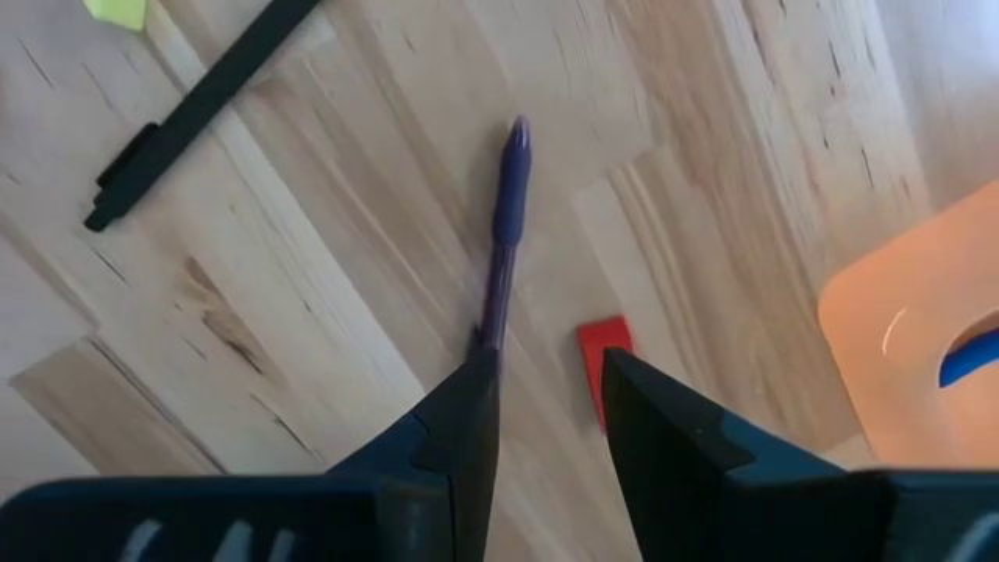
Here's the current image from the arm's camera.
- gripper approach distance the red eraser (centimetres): 9.2
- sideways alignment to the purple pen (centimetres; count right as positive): -0.9
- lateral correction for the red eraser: right
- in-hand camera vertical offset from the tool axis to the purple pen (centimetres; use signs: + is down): -3.1
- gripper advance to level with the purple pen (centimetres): 9.0
